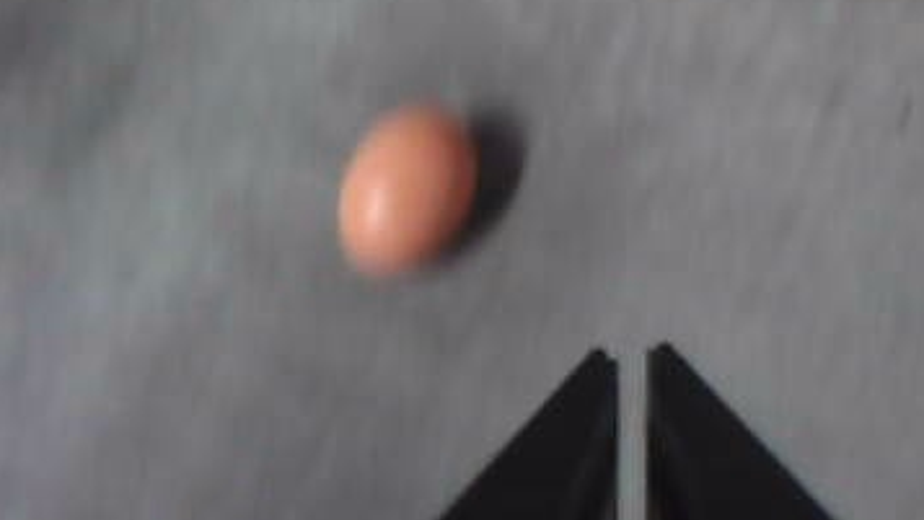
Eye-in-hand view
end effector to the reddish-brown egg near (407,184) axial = 24.5 cm.
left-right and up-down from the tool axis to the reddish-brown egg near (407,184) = Left 7.3 cm, then down 9.3 cm.
